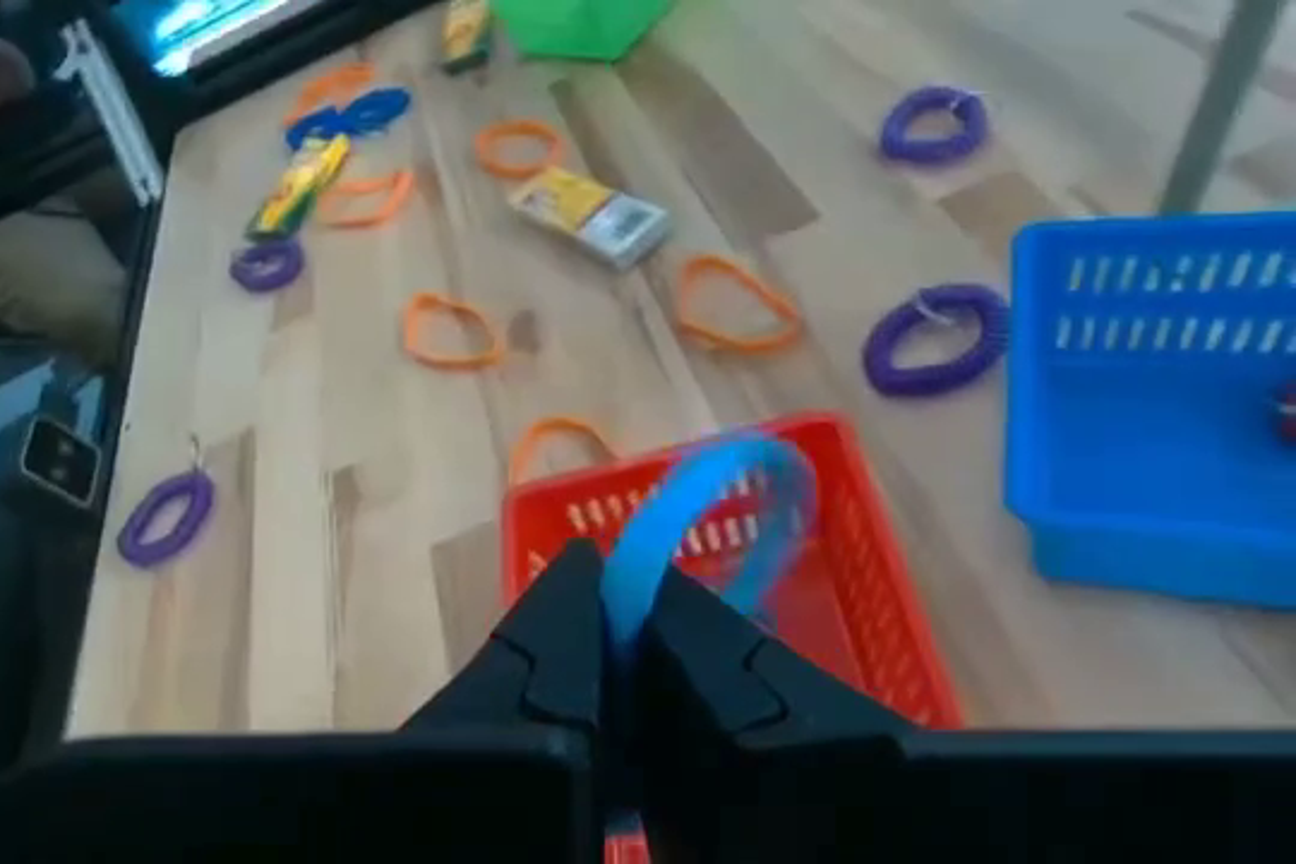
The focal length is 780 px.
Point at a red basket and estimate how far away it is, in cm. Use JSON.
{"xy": [846, 610], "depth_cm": 25.3}
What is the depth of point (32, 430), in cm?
39.6
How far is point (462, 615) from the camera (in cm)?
30.9
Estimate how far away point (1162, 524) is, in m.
0.199
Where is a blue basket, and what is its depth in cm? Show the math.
Pixel: (1155, 298)
Endpoints: (1150, 219), (1150, 589)
Apparent span = 589 - 219 = 370 px
True span ≈ 11.4 cm
Distance = focal length × true span / apparent span = 780 × 11.4 / 370 = 24.0 cm
